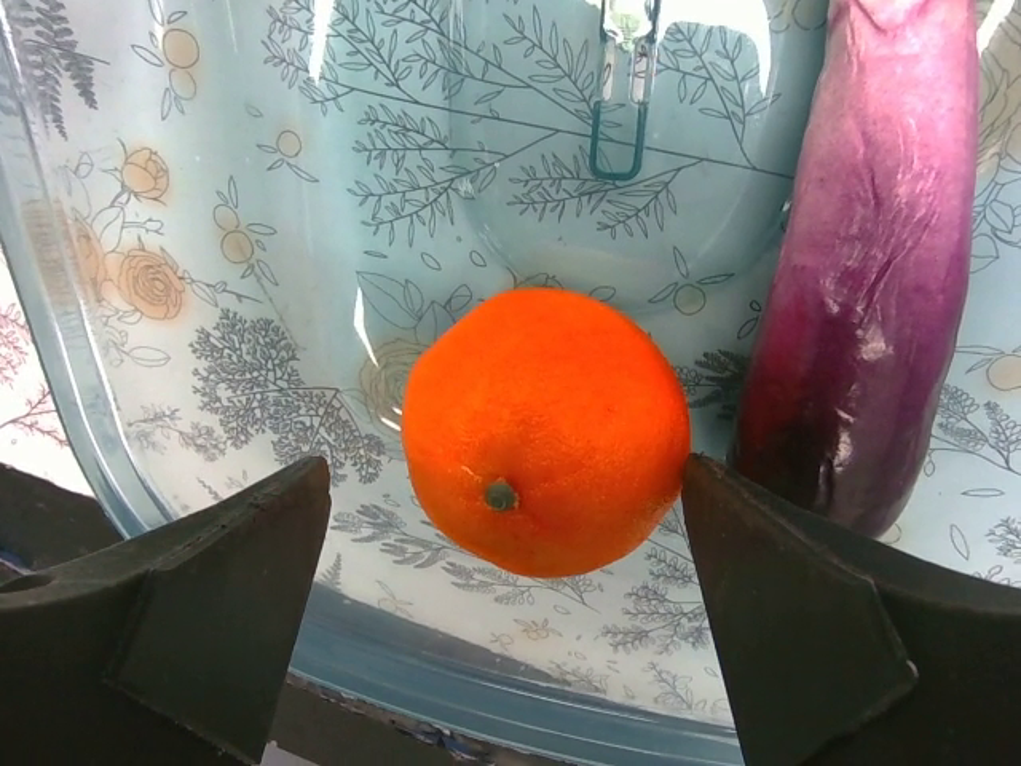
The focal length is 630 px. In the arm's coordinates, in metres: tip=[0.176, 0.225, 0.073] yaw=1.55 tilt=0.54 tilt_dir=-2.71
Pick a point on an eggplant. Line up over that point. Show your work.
Eggplant: at (855, 339)
Spot straight below the gripper: (505, 470)
Gap right in the picture ≈ 0.074 m
Gap up in the picture ≈ 0.033 m
Picture right, in the arm's axes = (cos(yaw), sin(yaw)) = (cos(1.55), sin(1.55)) = (0.021, 1.000)
Picture up, in the arm's axes = (-sin(yaw), cos(yaw)) = (-1.000, 0.021)
Move = gap right * picture right + gap up * picture up = 0.074 * (0.021, 1.000) + 0.033 * (-1.000, 0.021) = (-0.031, 0.075) m
New position = tip + move = (0.176, 0.225) + (-0.031, 0.075) = (0.145, 0.300) m
Length of the move = sqrt((-0.031)^2 + 0.075^2) = 0.081 m
Lined up to begin with (within 0.02 m)? 0.081 >= 0.02, so no
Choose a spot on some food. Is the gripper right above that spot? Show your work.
Food: at (544, 418)
Spot straight below the gripper: (505, 470)
Gap right in the picture ≈ 0.011 m
Gap up in the picture ≈ 0.018 m
Picture right, in the arm's axes = (cos(yaw), sin(yaw)) = (cos(1.55), sin(1.55)) = (0.021, 1.000)
Picture up, in the arm's axes = (-sin(yaw), cos(yaw)) = (-1.000, 0.021)
Move = gap right * picture right + gap up * picture up = 0.011 * (0.021, 1.000) + 0.018 * (-1.000, 0.021) = (-0.018, 0.011) m
New position = tip + move = (0.176, 0.225) + (-0.018, 0.011) = (0.158, 0.236) m
Length of the move = sqrt((-0.018)^2 + 0.011^2) = 0.021 m
Lined up (within 0.02 m)? 0.021 >= 0.02, so no
